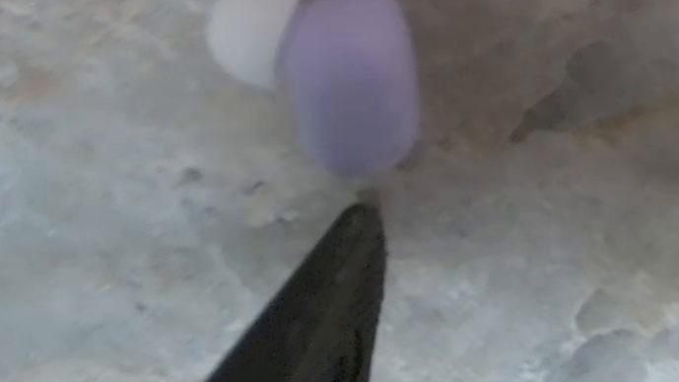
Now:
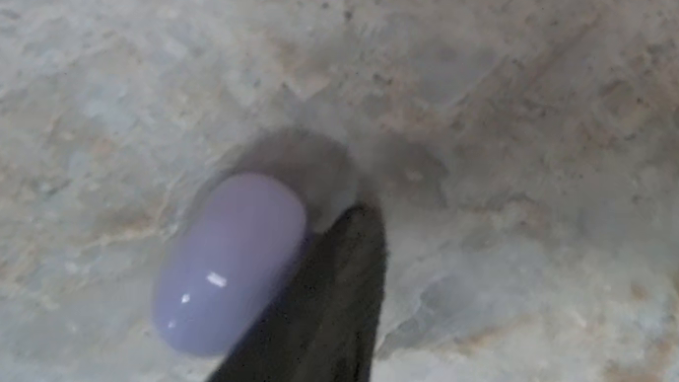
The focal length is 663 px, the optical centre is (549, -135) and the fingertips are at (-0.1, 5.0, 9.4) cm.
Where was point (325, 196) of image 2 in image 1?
out of view
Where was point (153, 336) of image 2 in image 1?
[276, 99]
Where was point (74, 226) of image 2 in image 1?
out of view
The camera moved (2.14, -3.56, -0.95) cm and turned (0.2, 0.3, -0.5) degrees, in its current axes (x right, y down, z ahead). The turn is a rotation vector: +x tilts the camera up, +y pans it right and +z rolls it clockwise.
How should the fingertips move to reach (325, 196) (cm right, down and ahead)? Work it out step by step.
In image 1: out of view, so can't triangulate
Depth ≈ 9.3 cm
Right of the camera ≈ -3.1 cm
Down from the camera ≈ 4.3 cm
Offset = (right, down, depth) − fingertips = (-3.1, 4.3, 9.3) − (-0.1, 5.0, 9.4) = (-3.0, -0.7, -0.1) cm
Would closing now pinch that exact spot? maybe
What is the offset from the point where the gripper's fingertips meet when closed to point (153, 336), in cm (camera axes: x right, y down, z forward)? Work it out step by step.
In image 1: (276, 99)
Lens distortion: small
Corrected for the turn = (276, 99) rotated by (-0.2, -0.3, 0.5) degrees = (270, 100)
Parallax in y = 100 − 336 = -236 px
Pixels from centre = 100 − (-135) = 235 px
Depth = (focal length × move down − pixels from centre × move ahead) / parallax = (663 × (-3.56) − 235 × (-0.95)) / (-236) = (-2360.28 − (-223.25)) / (-236) = -2137.03 / (-236) = 9.1 cm
Right of the camera ≈ -5.4 cm
Down from the camera ≈ 6.0 cm
Offset = (right, down, depth) − fingertips = (-5.4, 6.0, 9.1) − (-0.1, 5.0, 9.4) = (-5.3, 1.0, -0.3) cm
Would closing now pinch that exact spot? no
